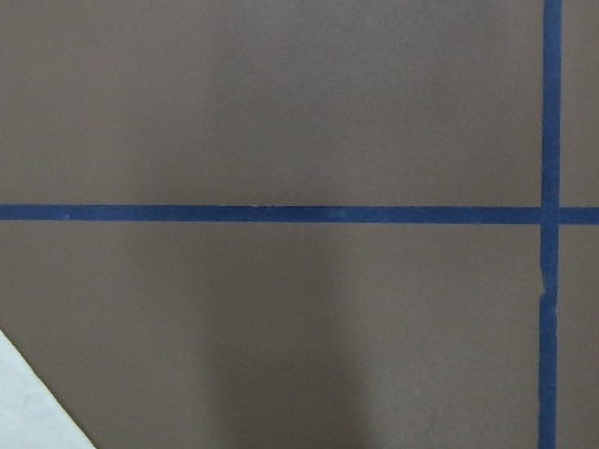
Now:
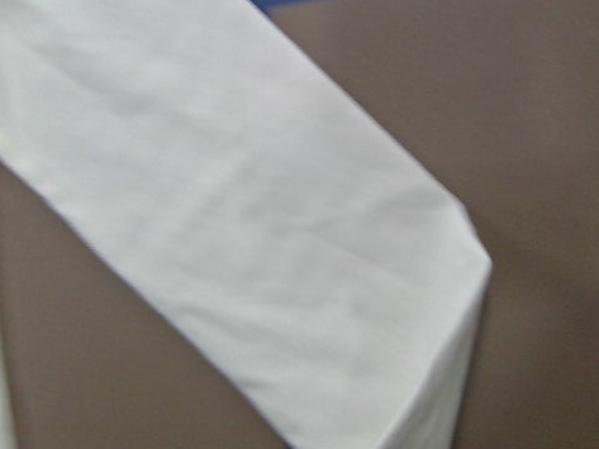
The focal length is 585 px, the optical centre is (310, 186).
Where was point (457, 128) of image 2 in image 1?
[18, 324]
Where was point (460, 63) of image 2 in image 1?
[21, 284]
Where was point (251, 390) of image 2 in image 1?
out of view
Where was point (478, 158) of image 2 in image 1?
[29, 343]
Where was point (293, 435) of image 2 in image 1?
out of view
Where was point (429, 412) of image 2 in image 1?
out of view
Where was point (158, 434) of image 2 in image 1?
out of view
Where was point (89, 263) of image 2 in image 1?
out of view
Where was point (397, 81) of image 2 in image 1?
out of view
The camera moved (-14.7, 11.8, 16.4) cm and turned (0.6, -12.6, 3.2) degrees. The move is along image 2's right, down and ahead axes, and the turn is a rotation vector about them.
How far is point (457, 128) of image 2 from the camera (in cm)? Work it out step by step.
In image 1: (18, 324)
Lens distortion: small
With the camera's turn undone = (18, 324) rotated by (-0.6, 12.6, -3.2) degrees = (172, 331)
Parallax in x = 172 - 457 = -285 px
Pixels from centre = 172 - 310 = -138 px
Depth = (focal length * move right - pixels from centre * move ahead) / parallax = (585 * (-14.7) - (-138) * 16.4) / (-285) = (-8599.5 - (-2263.2)) / (-285) = -6336.3 / (-285) = 22.2 cm
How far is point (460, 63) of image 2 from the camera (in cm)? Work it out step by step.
In image 1: (21, 284)
Lens distortion: small
With the camera's turn undone = (21, 284) rotated by (-0.6, 12.6, -3.2) degrees = (173, 294)
Parallax in x = 173 - 460 = -287 px
Pixels from centre = 173 - 310 = -137 px
Depth = (focal length * move right - pixels from centre * move ahead) / parallax = (585 * (-14.7) - (-137) * 16.4) / (-287) = (-8599.5 - (-2246.8)) / (-287) = -6352.7 / (-287) = 22.1 cm
